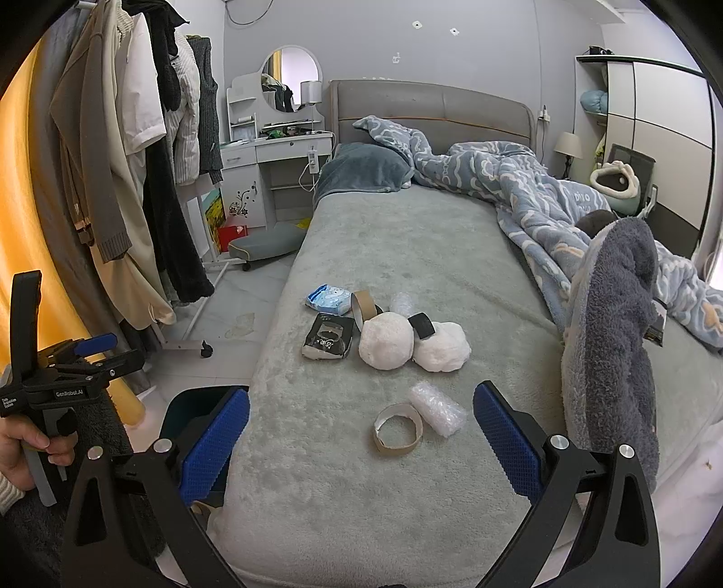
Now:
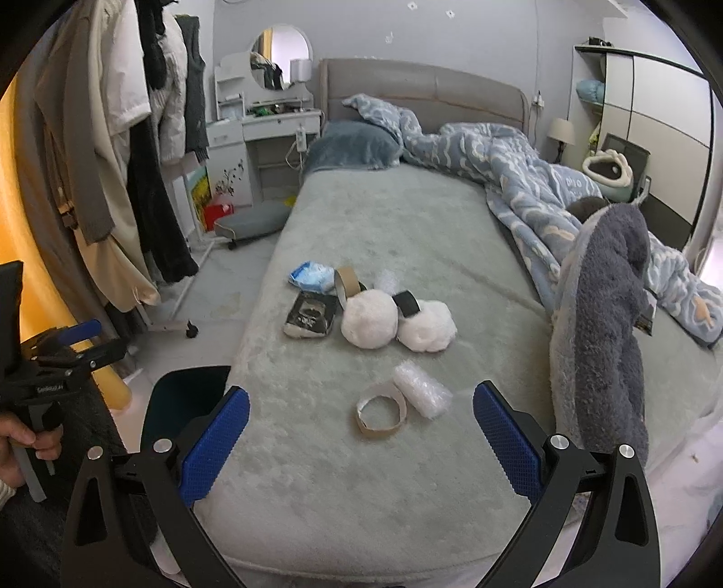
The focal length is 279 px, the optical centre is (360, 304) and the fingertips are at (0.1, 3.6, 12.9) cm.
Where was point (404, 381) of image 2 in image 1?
[420, 401]
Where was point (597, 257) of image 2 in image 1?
[605, 273]
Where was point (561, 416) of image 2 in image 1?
[572, 430]
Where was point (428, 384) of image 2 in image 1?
[444, 403]
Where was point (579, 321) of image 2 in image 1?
[589, 337]
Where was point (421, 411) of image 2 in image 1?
[437, 430]
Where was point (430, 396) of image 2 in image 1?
[446, 415]
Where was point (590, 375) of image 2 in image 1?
[600, 389]
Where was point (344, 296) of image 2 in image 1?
[361, 319]
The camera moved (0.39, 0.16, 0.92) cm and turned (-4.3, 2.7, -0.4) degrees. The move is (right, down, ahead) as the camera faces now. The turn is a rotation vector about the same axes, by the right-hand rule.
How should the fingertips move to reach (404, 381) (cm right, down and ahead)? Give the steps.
In image 1: (420, 401)
Lens distortion: small
Without the rotation = (420, 401) rotated by (4.3, -2.7, 0.4) degrees = (405, 378)
Disparity in y = 378 - 381 = -3 px, too small to triangulate
Depth by eye ≈ 25.2 cm
Right of the camera ≈ 4.1 cm
Down from the camera ≈ 7.2 cm
From the fingertips = (right, down, depth) - fingertips = (4.1, 7.2, 25.2) - (0.1, 3.6, 12.9) = (4.0, 3.6, 12.3) cm
Between the fingers? no
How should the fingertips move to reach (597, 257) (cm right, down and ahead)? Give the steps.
In image 1: (605, 273)
Lens distortion: too large to triangulate
Depth by eye ≈ 20.1 cm
Right of the camera ≈ 23.8 cm
Down from the camera ≈ -4.7 cm
From the fingertips = (right, down, depth) - fingertips = (23.8, -4.7, 20.1) - (0.1, 3.6, 12.9) = (23.7, -8.3, 7.2) cm
Between the fingers? no
